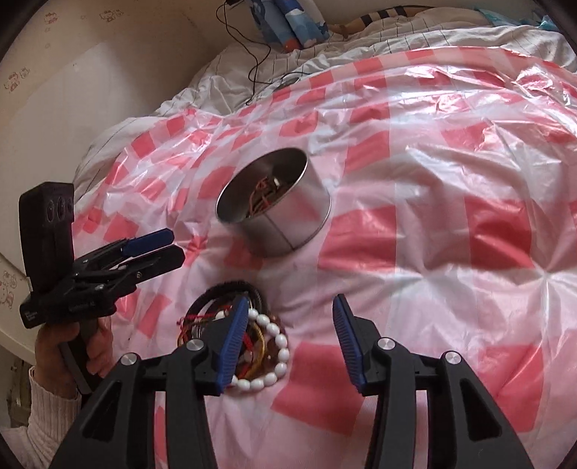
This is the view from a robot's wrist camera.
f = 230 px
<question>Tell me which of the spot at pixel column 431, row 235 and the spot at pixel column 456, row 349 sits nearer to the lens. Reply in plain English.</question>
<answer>Out of the spot at pixel column 431, row 235 and the spot at pixel column 456, row 349, closest to the camera is the spot at pixel column 456, row 349.</answer>
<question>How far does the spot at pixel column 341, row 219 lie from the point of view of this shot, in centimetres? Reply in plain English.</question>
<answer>The camera depth at the spot at pixel column 341, row 219 is 19 centimeters.</answer>
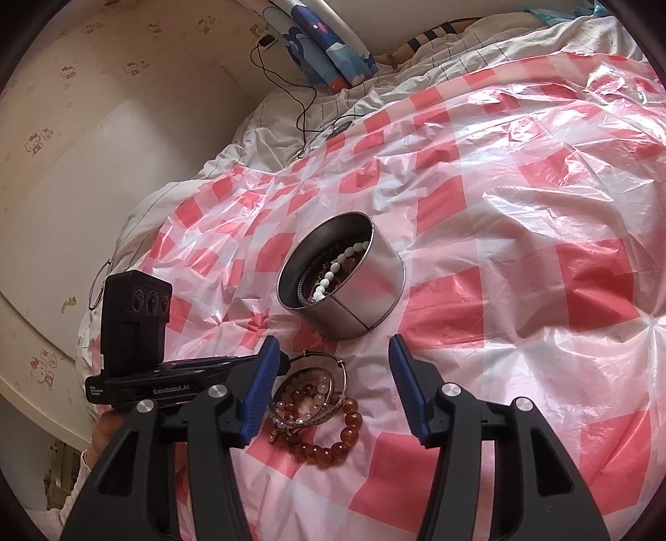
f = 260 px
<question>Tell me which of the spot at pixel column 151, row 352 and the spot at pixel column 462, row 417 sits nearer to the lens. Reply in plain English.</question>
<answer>Out of the spot at pixel column 151, row 352 and the spot at pixel column 462, row 417, closest to the camera is the spot at pixel column 462, row 417.</answer>
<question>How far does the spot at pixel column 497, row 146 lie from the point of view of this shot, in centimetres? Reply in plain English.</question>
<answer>The camera depth at the spot at pixel column 497, row 146 is 21 centimeters.</answer>
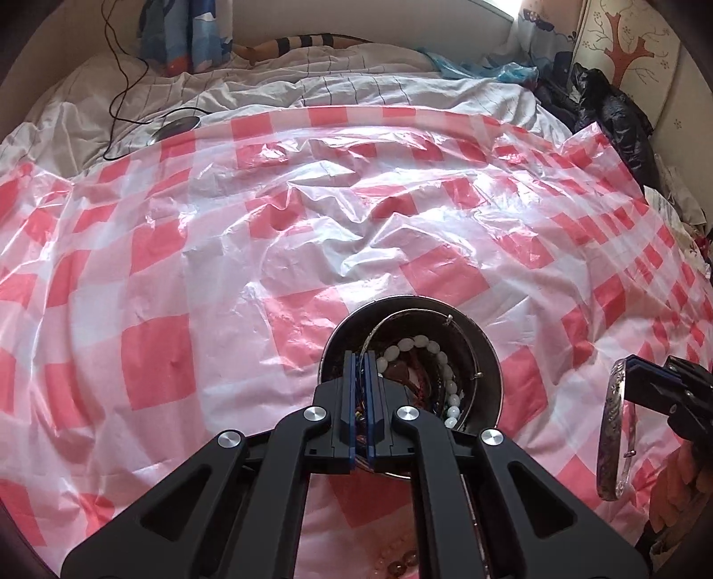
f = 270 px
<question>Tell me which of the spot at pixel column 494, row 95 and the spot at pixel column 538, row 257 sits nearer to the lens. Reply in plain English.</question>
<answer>Out of the spot at pixel column 494, row 95 and the spot at pixel column 538, row 257, closest to the camera is the spot at pixel column 538, row 257.</answer>
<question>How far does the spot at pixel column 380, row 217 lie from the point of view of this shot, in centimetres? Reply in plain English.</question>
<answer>The camera depth at the spot at pixel column 380, row 217 is 26 centimeters.</answer>
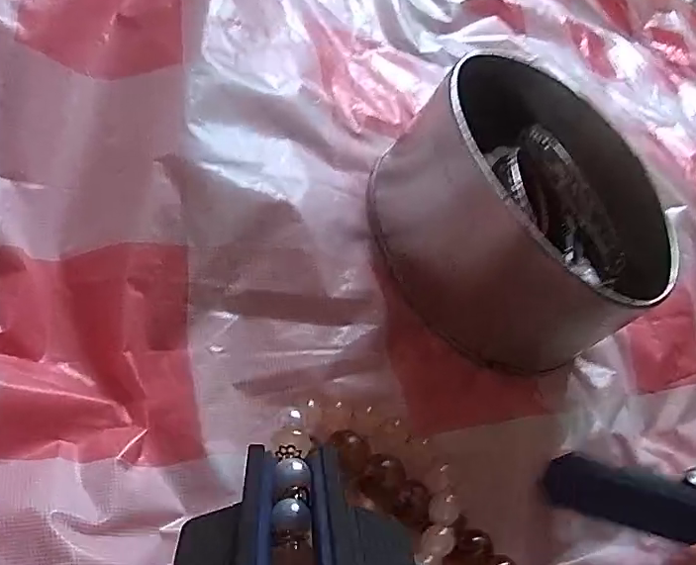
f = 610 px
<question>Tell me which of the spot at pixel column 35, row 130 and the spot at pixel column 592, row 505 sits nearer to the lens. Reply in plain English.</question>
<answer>Out of the spot at pixel column 35, row 130 and the spot at pixel column 592, row 505, closest to the camera is the spot at pixel column 35, row 130.</answer>
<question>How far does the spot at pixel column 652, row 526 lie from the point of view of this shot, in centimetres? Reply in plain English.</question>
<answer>The camera depth at the spot at pixel column 652, row 526 is 15 centimeters.</answer>
